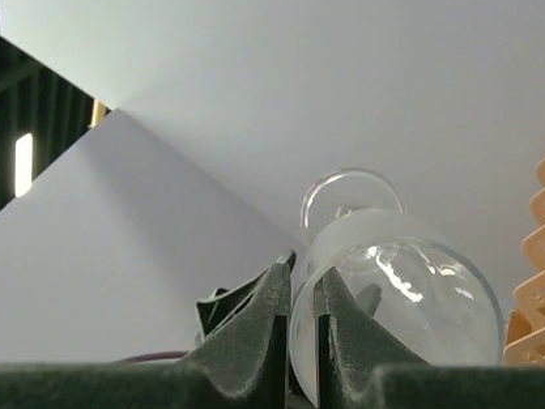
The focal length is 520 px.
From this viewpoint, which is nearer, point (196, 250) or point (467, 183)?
point (467, 183)

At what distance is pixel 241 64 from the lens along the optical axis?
838 mm

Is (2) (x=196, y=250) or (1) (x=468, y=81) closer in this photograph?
(1) (x=468, y=81)

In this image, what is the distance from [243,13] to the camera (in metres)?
0.77

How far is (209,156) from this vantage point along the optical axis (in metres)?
1.02

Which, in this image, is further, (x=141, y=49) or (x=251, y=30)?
(x=141, y=49)

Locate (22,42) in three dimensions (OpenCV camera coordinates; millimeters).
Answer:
(-497, -323, 1062)

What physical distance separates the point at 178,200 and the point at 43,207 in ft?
0.77

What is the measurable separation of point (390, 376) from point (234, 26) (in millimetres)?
814

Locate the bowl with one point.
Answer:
(397, 293)

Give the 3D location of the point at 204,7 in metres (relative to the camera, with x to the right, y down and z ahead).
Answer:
(-0.103, -0.300, 0.798)

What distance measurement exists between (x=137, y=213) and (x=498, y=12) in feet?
2.25

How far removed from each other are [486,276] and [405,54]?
42.9 cm

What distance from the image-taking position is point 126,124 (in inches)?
40.40

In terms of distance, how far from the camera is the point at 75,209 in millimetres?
935

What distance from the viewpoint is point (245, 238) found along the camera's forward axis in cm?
102.9

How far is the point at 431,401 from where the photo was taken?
0.106 feet

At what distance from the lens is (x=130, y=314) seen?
0.90 metres
